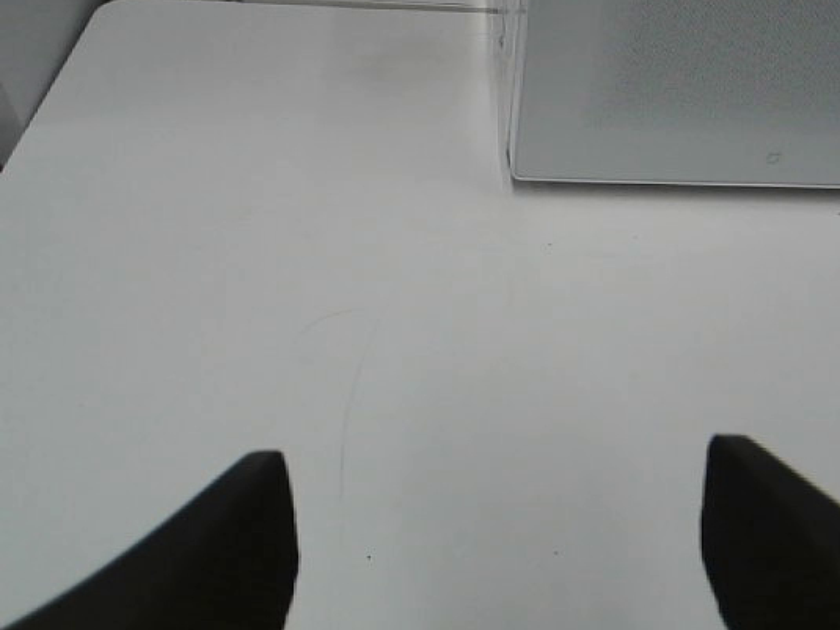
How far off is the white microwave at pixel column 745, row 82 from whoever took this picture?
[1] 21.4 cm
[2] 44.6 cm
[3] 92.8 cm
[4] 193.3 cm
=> 2
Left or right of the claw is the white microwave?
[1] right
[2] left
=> 1
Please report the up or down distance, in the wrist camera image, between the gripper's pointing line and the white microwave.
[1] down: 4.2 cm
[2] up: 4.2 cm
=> 2
